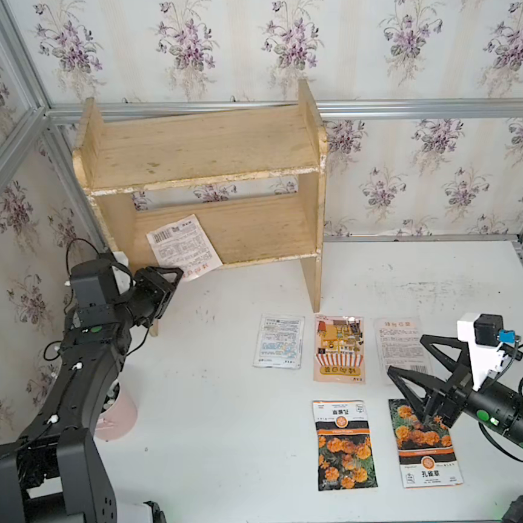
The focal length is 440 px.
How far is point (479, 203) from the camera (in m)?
1.199
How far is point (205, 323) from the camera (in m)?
1.053
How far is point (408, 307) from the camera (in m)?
1.087
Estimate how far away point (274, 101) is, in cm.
96.8
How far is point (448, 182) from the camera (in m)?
1.153
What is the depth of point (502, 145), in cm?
107.2
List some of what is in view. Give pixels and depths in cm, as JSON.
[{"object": "orange marigold seed packet", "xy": [345, 459], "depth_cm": 84.6}, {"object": "white printed seed packet", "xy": [280, 337], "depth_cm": 102.2}]
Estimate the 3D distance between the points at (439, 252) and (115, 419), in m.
0.894
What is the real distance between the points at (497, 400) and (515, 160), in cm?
76.5
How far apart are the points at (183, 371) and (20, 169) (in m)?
0.516
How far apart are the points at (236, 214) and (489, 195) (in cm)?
67.5
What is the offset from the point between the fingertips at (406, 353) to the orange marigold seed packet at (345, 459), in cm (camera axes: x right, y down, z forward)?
-6.6, 23.7, 21.6
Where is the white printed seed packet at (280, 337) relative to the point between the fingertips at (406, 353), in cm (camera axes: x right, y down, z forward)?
-19.8, 2.8, 39.1
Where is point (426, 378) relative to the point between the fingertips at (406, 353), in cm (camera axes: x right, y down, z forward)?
0.6, 1.8, -7.7
